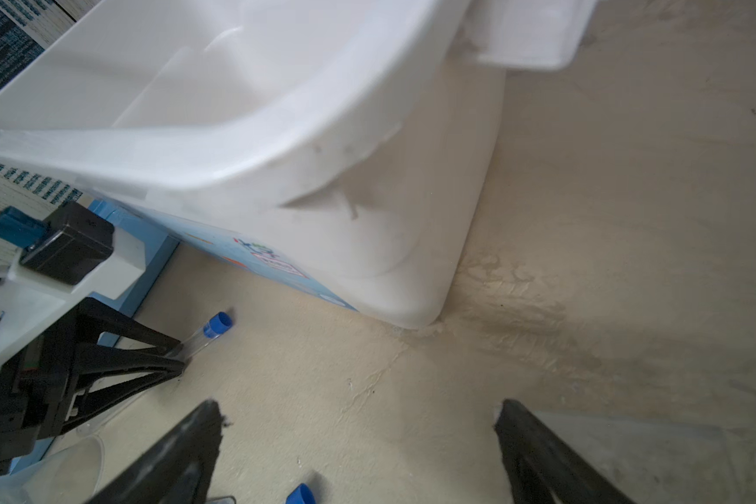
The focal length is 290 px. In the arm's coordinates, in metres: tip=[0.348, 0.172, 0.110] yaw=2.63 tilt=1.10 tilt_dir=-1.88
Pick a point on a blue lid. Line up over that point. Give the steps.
Blue lid: pixel (299, 500)
Spot straight below the gripper: (417, 440)
Gap right in the picture ≈ -0.067 m
Gap up in the picture ≈ -0.026 m
Picture right, in the arm's axes = (cos(yaw), sin(yaw)) = (cos(2.63), sin(2.63)) = (-0.872, 0.490)
Picture up, in the arm's axes = (-sin(yaw), cos(yaw)) = (-0.490, -0.872)
Move = gap right · picture right + gap up · picture up = -0.067 · (-0.872, 0.490) + (-0.026) · (-0.490, -0.872) = (0.071, -0.010) m
Goal = tip + move = (0.348, 0.172) + (0.071, -0.010) = (0.419, 0.162) m
Distance to move = √(0.071² + (-0.010)²) = 0.072 m
Already lined up (within 0.02 m)? 0.072 ≥ 0.02, so no
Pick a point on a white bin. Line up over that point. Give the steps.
White bin: pixel (287, 125)
Spot straight below the gripper: (417, 440)
Gap right in the picture ≈ 0.021 m (measured parallel to the ground, though from here the point appears left of the landing spot)
Gap up in the picture ≈ 0.027 m
Picture right, in the arm's axes = (cos(yaw), sin(yaw)) = (cos(2.63), sin(2.63)) = (-0.872, 0.490)
Picture up, in the arm's axes = (-sin(yaw), cos(yaw)) = (-0.490, -0.872)
Move = gap right · picture right + gap up · picture up = 0.021 · (-0.872, 0.490) + 0.027 · (-0.490, -0.872) = (-0.032, -0.013) m
Goal = tip + move = (0.348, 0.172) + (-0.032, -0.013) = (0.316, 0.159) m
Distance to move = √((-0.032)² + (-0.013)²) = 0.035 m
Already lined up (within 0.02 m)? 0.035 ≥ 0.02, so no
